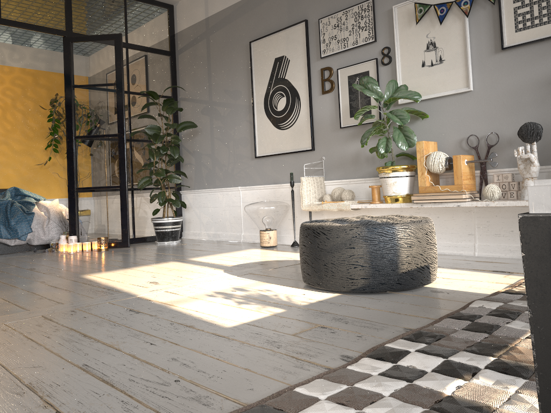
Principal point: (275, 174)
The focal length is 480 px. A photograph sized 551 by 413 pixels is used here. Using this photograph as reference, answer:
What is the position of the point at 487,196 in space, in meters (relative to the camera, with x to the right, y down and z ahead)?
(1.36, 0.14, 3.04)

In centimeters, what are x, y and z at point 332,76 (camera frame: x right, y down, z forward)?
(51, -88, 428)

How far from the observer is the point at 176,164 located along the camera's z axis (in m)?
6.03

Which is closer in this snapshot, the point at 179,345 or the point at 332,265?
the point at 179,345

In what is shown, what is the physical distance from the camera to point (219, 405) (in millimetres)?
1158

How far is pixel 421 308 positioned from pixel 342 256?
451 mm

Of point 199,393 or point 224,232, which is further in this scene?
point 224,232

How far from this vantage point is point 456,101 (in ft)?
11.3

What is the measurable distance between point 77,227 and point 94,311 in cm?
313

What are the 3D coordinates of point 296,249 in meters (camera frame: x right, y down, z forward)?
(0.19, 0.67, 4.25)

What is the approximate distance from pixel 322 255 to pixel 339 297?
223 mm

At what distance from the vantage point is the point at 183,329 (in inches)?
72.6

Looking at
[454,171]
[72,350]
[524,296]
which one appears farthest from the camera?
[454,171]

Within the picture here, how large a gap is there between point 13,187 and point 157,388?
5168 mm

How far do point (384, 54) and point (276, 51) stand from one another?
1273 mm

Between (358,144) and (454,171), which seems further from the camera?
(358,144)

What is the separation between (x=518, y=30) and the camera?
312 centimetres

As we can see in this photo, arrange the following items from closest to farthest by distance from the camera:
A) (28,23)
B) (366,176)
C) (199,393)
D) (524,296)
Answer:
(199,393) → (524,296) → (366,176) → (28,23)

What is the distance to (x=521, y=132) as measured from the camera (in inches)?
116

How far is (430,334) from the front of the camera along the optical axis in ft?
5.09

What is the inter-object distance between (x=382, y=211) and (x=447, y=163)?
2.65 ft

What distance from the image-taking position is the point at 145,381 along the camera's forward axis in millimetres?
1334

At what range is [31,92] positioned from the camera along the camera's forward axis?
7389mm
